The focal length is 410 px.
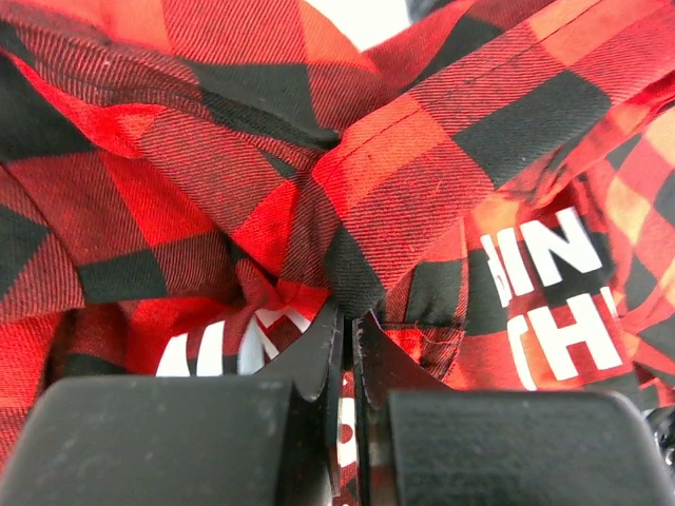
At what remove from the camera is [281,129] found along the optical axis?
0.12m

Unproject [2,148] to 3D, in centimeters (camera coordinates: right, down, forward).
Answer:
(-9.1, -2.8, 10.9)

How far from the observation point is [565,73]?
12.1 centimetres

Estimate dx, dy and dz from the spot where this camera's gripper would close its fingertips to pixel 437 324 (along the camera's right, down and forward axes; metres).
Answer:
(0.035, 0.008, 0.008)

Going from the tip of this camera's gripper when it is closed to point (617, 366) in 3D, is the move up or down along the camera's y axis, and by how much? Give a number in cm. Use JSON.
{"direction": "down", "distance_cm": 3.5}

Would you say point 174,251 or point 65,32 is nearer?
point 65,32

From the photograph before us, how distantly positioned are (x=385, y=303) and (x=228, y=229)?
0.193 ft

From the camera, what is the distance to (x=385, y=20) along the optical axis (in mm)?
196

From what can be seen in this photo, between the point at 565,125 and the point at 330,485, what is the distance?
11.5 centimetres

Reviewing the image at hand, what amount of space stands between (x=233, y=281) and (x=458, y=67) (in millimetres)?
100

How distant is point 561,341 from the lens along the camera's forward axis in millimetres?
205

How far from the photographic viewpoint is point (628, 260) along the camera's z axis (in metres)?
0.25

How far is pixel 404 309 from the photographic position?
0.15m

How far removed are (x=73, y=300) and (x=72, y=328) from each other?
0.044ft

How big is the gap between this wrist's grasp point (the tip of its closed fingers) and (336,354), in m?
0.05

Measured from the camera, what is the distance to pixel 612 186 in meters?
0.26

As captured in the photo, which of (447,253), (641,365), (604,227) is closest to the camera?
(447,253)

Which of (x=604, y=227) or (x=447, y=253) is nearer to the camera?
(x=447, y=253)

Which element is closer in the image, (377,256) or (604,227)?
(377,256)

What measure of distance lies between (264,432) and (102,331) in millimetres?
115

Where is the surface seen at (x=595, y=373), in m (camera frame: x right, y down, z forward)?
(0.122, 0.058, 0.197)

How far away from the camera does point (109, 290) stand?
0.12 metres

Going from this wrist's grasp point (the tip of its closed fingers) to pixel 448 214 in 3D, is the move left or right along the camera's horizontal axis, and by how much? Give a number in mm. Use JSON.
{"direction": "right", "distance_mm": 30}

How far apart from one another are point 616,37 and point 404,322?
11.2 cm

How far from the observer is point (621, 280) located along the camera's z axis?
9.55 inches

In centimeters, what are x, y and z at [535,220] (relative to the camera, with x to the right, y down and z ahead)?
(10.3, -1.8, 22.0)

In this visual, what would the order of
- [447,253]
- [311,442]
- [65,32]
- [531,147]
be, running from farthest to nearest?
[447,253] > [531,147] > [65,32] > [311,442]
